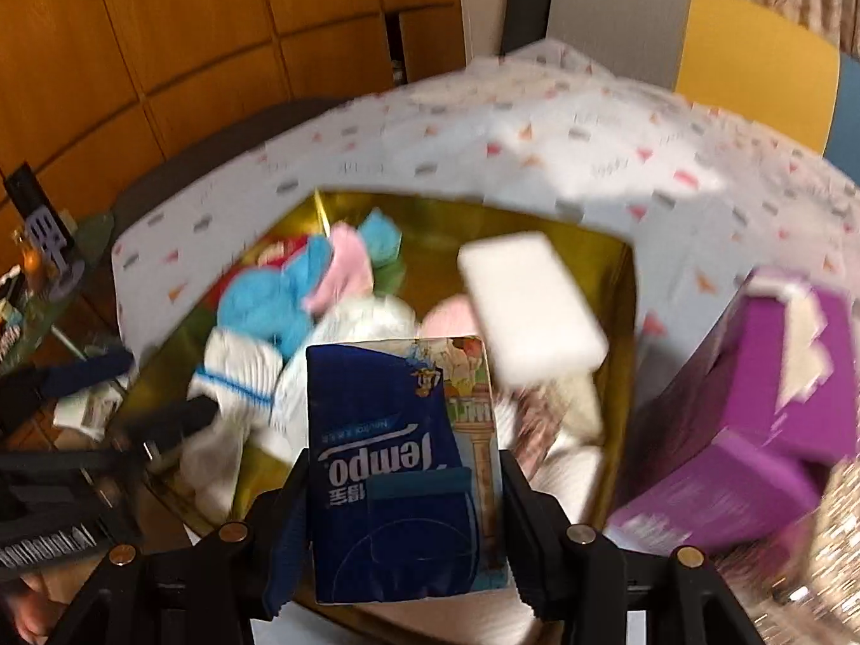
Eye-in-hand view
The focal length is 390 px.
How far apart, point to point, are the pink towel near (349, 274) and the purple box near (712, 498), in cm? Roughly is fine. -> Somewhere around 25 centimeters.
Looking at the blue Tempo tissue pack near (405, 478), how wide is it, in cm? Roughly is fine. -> It's about 5 centimeters across.
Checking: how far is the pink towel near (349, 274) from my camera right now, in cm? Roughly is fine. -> It's 27 centimeters away.
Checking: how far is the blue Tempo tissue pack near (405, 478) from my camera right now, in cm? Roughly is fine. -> That's 10 centimeters.
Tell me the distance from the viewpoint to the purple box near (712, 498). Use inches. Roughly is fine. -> Depth: 4 inches.
